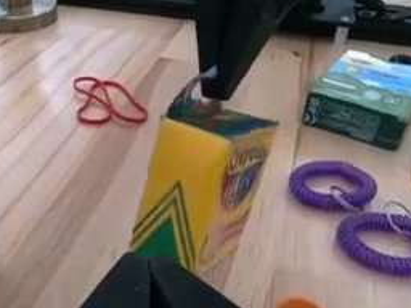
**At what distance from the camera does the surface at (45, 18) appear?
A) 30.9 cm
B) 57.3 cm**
B

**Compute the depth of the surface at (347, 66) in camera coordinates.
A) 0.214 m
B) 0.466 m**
B

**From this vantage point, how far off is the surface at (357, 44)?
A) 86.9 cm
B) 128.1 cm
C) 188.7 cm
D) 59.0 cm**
D

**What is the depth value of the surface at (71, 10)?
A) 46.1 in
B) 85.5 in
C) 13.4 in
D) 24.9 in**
D

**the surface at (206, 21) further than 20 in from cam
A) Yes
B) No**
B

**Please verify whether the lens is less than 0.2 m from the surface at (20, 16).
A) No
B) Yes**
A

